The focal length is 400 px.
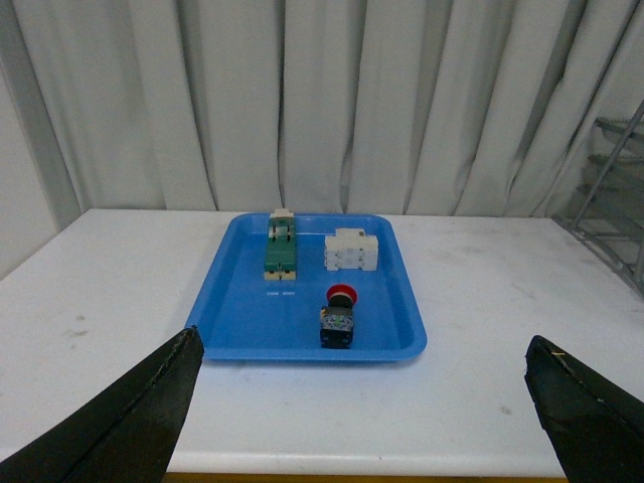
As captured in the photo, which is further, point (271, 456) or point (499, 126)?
point (499, 126)

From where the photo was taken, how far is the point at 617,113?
627mm

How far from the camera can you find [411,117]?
2.084 feet

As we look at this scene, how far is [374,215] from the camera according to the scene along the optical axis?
685 mm

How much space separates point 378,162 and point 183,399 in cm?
63.2

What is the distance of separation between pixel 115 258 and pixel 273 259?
0.828 ft

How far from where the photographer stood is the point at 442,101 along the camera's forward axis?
24.34 inches

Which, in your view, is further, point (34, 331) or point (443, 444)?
point (34, 331)

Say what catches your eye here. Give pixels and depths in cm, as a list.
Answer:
- button [339,316]: 45.3 cm
- blue tray [252,323]: 48.9 cm

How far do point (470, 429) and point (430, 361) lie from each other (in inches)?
3.36

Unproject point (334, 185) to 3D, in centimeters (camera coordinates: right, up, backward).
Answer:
(2.3, 10.9, -71.0)

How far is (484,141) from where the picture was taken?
0.648 m

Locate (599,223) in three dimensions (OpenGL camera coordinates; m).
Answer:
(0.464, 0.039, -0.665)

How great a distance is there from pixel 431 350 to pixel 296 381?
0.158m

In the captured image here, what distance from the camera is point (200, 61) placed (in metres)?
0.592

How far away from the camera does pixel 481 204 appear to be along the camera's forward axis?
28.71 inches

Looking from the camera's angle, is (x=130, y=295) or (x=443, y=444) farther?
(x=130, y=295)

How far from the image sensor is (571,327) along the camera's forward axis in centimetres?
49.5
